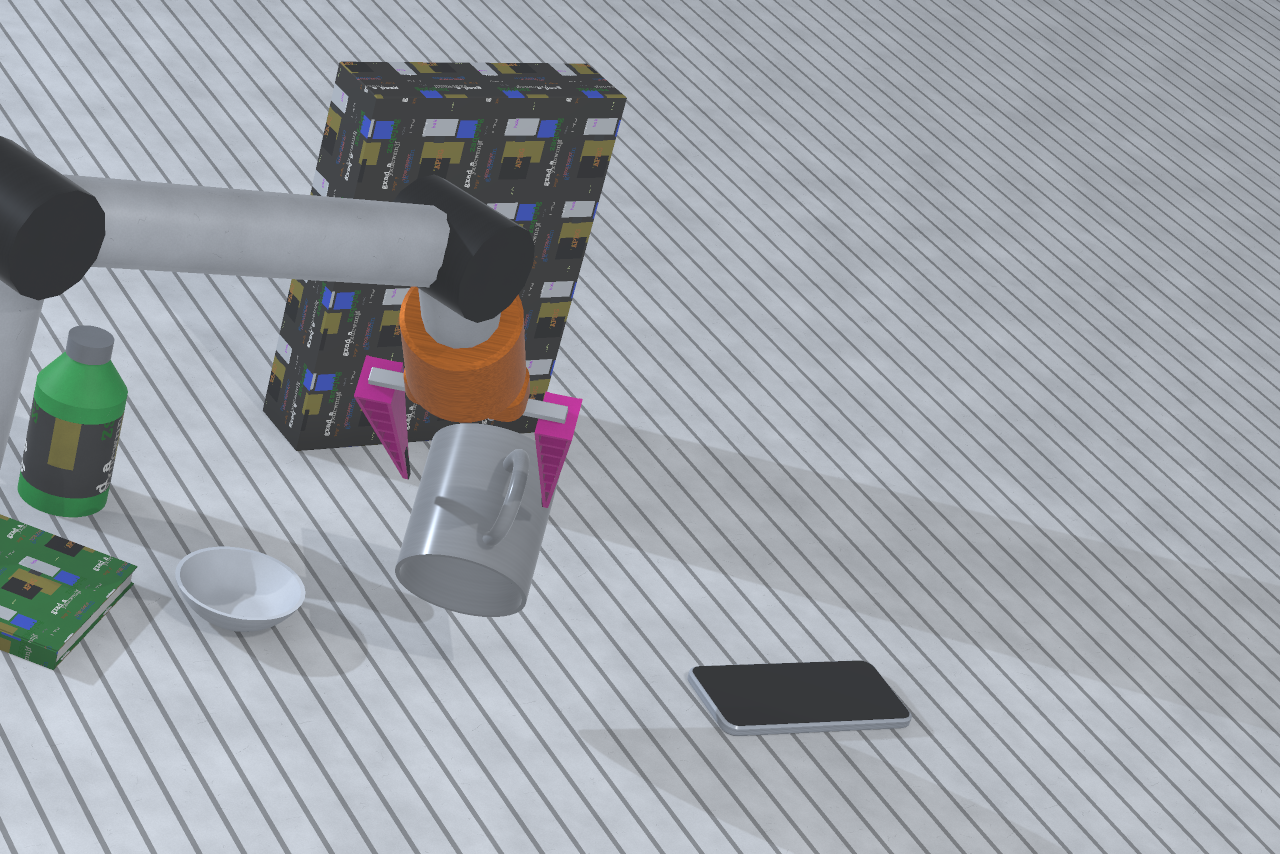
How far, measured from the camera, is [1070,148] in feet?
9.985

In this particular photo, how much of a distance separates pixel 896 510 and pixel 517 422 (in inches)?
11.95

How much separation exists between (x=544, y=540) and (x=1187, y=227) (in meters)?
1.101

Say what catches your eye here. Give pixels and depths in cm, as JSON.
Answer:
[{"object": "bottle", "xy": [74, 428], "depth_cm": 190.0}, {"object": "mug", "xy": [475, 522], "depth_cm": 179.3}]

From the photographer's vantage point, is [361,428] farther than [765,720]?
Yes

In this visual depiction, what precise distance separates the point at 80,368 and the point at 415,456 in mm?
310

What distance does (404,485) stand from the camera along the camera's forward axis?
6.832ft

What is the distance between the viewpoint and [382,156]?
1.985m

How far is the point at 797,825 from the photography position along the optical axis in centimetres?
183.6

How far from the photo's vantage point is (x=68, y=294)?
220.5 cm

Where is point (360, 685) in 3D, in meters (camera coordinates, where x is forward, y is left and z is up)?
(1.848, 0.178, -0.165)

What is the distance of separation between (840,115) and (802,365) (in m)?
0.601

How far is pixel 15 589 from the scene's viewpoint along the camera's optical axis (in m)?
1.819

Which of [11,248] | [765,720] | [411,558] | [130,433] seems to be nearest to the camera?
[11,248]

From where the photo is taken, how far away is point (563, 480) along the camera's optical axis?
2.148 meters

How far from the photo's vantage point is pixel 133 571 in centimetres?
187.2

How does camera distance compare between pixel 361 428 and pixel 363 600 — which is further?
pixel 361 428

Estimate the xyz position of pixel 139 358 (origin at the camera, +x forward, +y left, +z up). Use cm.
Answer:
(214.6, 37.1, 5.1)
